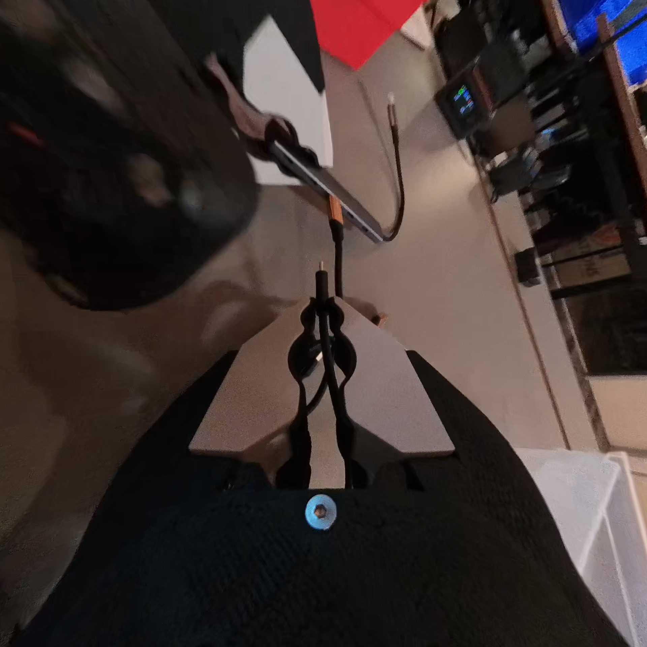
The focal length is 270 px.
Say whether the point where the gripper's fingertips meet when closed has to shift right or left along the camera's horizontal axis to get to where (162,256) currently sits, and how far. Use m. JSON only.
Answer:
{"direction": "left", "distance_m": 0.028}

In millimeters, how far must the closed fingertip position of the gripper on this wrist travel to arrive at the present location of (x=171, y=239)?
111

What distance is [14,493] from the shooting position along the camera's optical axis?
105mm

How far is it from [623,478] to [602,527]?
0.068m

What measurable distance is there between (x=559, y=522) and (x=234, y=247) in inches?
11.98

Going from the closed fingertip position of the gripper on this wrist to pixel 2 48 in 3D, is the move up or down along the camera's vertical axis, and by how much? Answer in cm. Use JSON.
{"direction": "up", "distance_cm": 1.8}

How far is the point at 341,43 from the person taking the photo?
0.262m

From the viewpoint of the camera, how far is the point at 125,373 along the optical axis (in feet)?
0.432

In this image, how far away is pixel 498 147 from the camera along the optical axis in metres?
0.489

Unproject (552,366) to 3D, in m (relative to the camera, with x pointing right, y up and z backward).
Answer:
(0.415, -0.077, -0.493)

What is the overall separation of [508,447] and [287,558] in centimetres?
5.5

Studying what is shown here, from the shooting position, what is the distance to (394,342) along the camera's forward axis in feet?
0.329

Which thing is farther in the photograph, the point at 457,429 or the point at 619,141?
the point at 619,141

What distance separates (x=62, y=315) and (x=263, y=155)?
4.94 inches

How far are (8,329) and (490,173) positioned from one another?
1.993ft

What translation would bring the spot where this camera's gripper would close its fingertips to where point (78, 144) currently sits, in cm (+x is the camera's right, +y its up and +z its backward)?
(-3.2, 1.0, 11.8)

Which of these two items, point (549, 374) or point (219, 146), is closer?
point (219, 146)

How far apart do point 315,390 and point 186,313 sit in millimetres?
98

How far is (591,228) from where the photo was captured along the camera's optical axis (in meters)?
1.438

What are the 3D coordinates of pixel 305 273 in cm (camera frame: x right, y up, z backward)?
(-1.4, 3.8, -20.5)

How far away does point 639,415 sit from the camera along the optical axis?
299.7cm

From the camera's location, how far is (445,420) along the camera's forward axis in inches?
2.82

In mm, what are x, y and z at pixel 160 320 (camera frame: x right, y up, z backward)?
(-86, 2, -144)

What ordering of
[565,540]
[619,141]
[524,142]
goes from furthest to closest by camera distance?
[619,141]
[524,142]
[565,540]

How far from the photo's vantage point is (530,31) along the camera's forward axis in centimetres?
123.0

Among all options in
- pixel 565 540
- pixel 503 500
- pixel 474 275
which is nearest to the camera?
pixel 503 500

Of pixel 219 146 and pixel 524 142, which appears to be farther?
pixel 524 142
